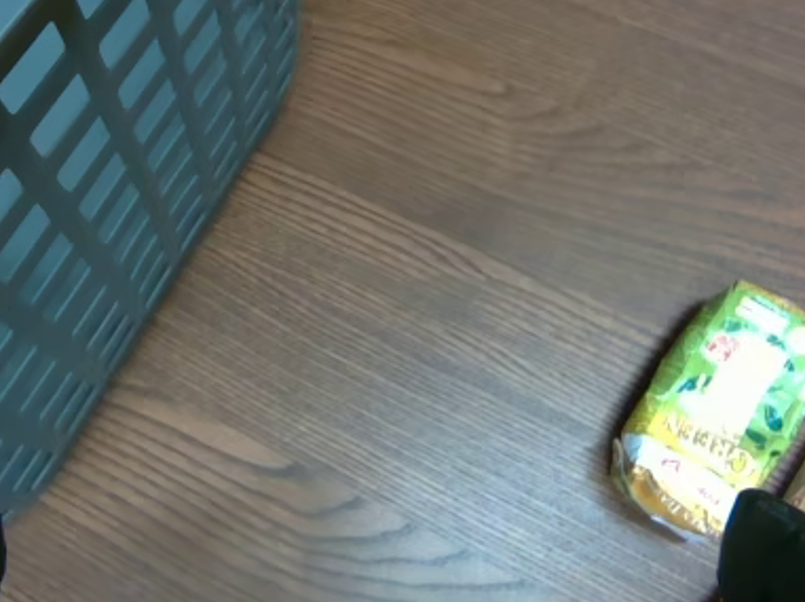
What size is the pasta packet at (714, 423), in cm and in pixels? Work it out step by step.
True size ≈ 13.6 cm
Opposite edges: (657, 518), (787, 302)
Size in pixels = √((787 − 657)² + (518 − 302)²) = 252 px
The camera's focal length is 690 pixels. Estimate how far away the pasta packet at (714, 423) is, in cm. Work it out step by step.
Distance = focal length × true size ÷ size in pixels = 690 × 13.6 ÷ 252 = 37.2 cm
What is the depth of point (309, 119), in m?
0.455
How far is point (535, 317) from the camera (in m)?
0.406
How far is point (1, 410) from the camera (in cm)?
27.2
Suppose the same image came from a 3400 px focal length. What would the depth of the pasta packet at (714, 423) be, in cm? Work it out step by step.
Distance = focal length × true size ÷ size in pixels = 3400 × 13.6 ÷ 252 = 183.5 cm
